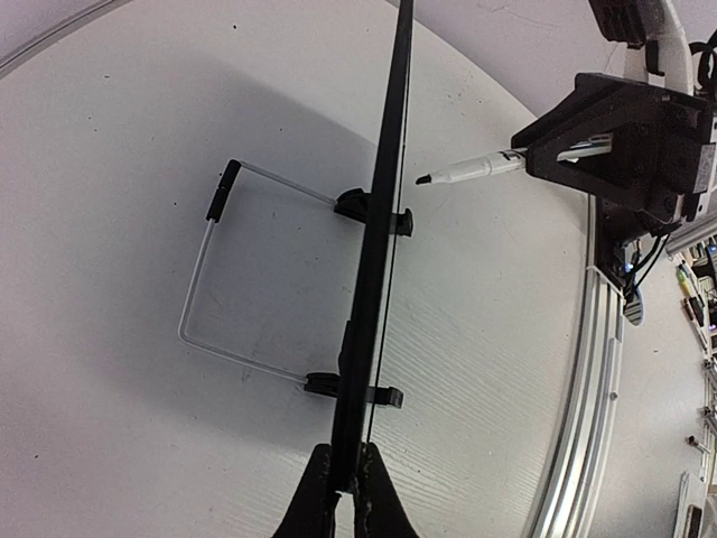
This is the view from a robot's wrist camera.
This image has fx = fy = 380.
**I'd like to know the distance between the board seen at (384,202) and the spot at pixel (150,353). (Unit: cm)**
21.8 centimetres

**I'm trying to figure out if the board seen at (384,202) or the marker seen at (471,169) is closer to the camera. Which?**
the board

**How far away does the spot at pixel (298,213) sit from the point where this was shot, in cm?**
32.2 centimetres

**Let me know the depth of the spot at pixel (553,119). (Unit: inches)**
6.5 inches

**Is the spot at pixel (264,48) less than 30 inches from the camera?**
yes

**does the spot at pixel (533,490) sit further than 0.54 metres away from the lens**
no

